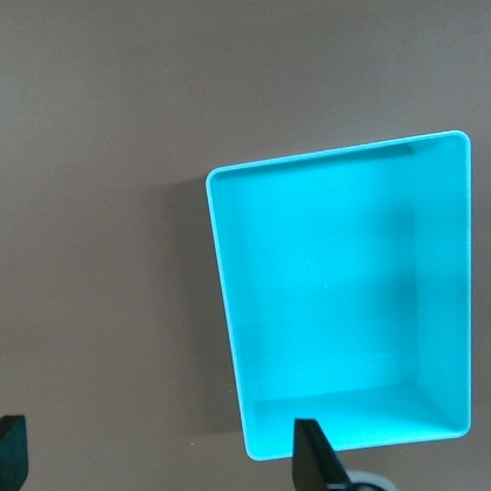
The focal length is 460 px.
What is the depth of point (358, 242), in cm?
53.3
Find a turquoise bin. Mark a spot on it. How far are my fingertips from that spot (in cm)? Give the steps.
Where the fingertips would meet: pixel (164, 429), depth ~ 16.4 cm
Turquoise bin: pixel (350, 297), depth ~ 55.0 cm
Ahead = object depth - fingertip depth = 55.0 - 16.4 = 38.6 cm
Right of the fingertips ~ 20.0 cm
Down from the fingertips ~ -1.9 cm
Total distance = sqrt(ahead**2 + right**2 + down**2) = sqrt(38.6**2 + 20.0**2 + (-1.9)**2) = 43.5 cm
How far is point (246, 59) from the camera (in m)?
0.49
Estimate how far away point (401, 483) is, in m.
0.61
